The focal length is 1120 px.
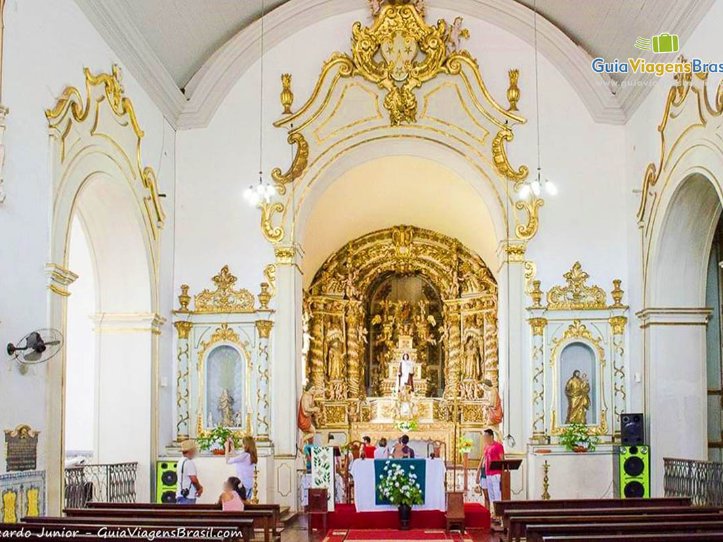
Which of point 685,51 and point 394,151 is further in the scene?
point 394,151

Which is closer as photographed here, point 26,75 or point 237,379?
point 26,75

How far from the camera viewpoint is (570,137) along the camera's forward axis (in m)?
18.8

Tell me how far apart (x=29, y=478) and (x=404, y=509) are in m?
5.84

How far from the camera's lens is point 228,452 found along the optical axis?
1591 centimetres

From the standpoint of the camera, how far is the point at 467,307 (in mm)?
24543

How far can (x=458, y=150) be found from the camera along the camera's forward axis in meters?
19.0

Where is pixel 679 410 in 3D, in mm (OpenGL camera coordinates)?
(4860, -2125, -17036)

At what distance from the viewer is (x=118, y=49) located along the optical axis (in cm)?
1601

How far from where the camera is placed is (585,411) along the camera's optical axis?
59.6 feet

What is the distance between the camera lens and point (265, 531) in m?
12.2

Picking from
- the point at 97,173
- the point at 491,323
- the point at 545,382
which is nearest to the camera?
the point at 97,173

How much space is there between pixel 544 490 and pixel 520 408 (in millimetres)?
1404

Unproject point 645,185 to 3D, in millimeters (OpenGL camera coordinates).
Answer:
(4408, 1331, -17337)

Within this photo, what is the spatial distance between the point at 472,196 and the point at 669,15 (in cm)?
608

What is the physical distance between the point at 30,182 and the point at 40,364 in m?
2.07

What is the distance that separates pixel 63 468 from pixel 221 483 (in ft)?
14.1

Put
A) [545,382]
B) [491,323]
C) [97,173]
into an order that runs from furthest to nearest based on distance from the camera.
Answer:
[491,323] → [545,382] → [97,173]

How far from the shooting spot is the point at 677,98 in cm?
1570

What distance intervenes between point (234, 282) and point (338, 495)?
12.9 ft

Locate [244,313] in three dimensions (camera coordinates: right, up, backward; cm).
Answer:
(-194, -70, -1861)

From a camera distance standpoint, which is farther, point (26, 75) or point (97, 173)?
point (97, 173)

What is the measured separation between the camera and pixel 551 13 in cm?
1883
